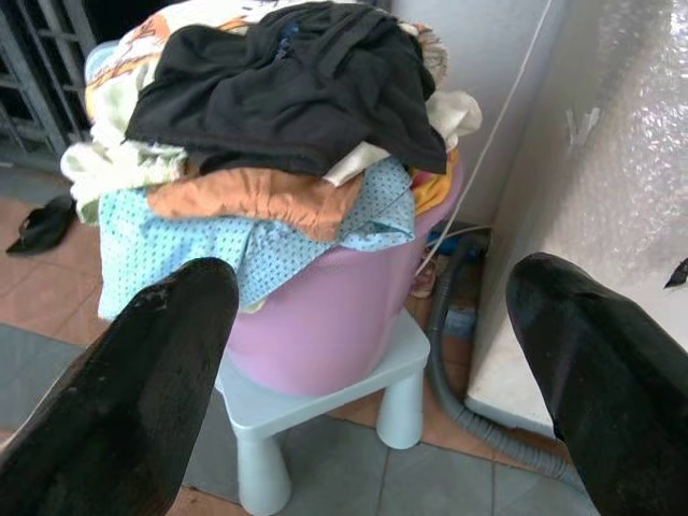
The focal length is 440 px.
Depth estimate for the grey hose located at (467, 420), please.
It's about 34.0 inches away.
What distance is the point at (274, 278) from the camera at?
Somewhere near 12.3 inches.
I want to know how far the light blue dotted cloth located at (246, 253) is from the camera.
I'd estimate 12.1 inches.
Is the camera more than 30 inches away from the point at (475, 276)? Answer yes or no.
yes
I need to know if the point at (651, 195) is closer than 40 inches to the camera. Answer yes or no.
yes
